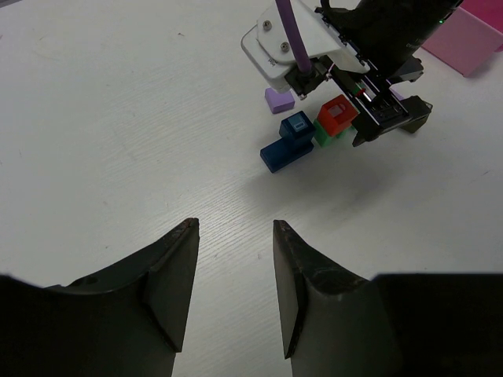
TCP lateral offset to the red-orange block @ (338,113)	10.5 centimeters to the right
the red-orange block @ (338,113) approach-axis distance ahead of gripper	19.7 centimeters
claw tip to the purple block @ (280,102) distance	27.8 centimeters
the green block @ (324,139) left/right of gripper	right
